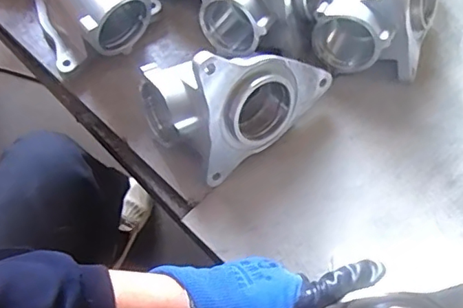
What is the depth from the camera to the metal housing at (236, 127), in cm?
52.9
